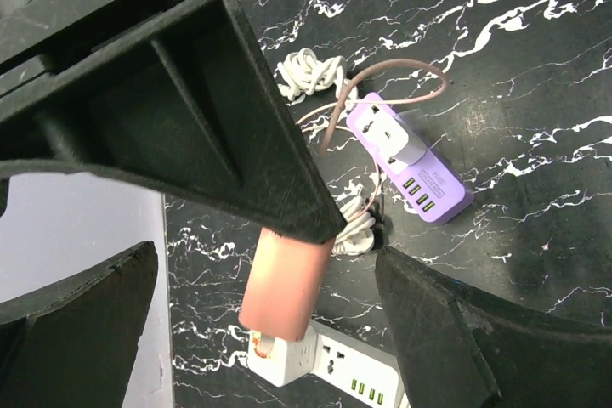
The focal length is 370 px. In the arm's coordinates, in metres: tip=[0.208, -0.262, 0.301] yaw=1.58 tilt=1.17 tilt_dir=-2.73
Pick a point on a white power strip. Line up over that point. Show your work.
White power strip: pixel (331, 356)
Going straight down, the gripper lands at: (463, 254)
Offset right in the image ≈ -0.138 m
Offset up in the image ≈ -0.115 m
Image right, in the arm's axes = (cos(yaw), sin(yaw)) = (cos(1.58), sin(1.58)) = (-0.009, 1.000)
Image up, in the arm's axes = (-sin(yaw), cos(yaw)) = (-1.000, -0.009)
Move = offset right × image right + offset up × image up = -0.138 × (-0.009, 1.000) + (-0.115) × (-1.000, -0.009) = (0.116, -0.137) m
Target = tip + move = (0.208, -0.262) + (0.116, -0.137) = (0.324, -0.399) m
Length of the move = √(0.116² + (-0.137)²) = 0.180 m
Lined up already (within 0.02 m)? 0.180 ≥ 0.02, so no
